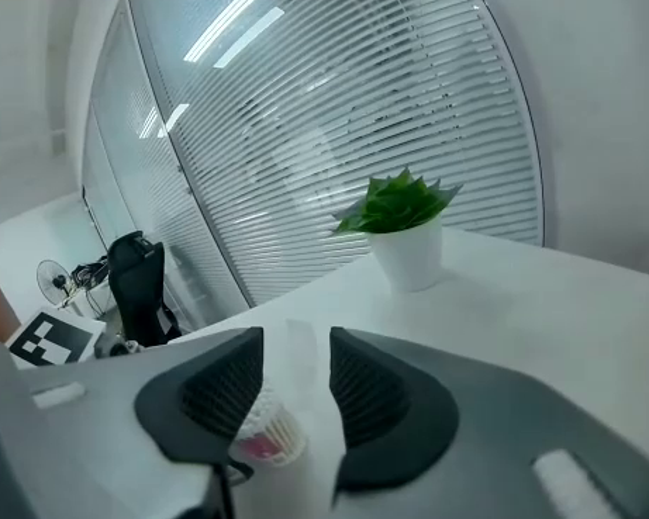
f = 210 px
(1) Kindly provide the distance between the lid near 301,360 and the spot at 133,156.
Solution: About 149.5 cm, straight-line.
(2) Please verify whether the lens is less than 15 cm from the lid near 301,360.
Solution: No
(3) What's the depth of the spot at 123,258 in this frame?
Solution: About 84.6 cm from the camera.
